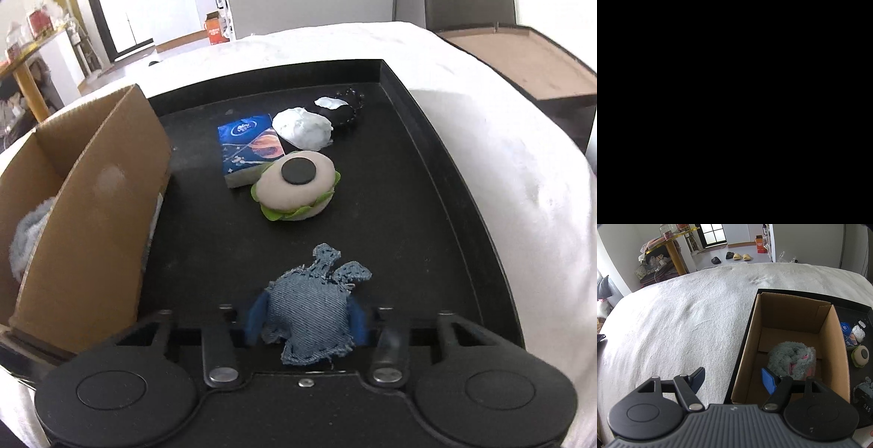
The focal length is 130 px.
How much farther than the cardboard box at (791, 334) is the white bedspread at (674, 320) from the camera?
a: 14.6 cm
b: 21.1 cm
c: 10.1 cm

a: 14.6 cm

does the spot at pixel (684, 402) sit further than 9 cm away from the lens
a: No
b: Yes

a: No

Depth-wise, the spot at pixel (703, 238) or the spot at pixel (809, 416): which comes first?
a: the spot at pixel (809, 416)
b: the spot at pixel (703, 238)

a: the spot at pixel (809, 416)

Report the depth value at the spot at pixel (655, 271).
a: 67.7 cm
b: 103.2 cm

b: 103.2 cm

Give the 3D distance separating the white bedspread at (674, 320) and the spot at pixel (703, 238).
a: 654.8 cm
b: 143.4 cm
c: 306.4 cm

c: 306.4 cm

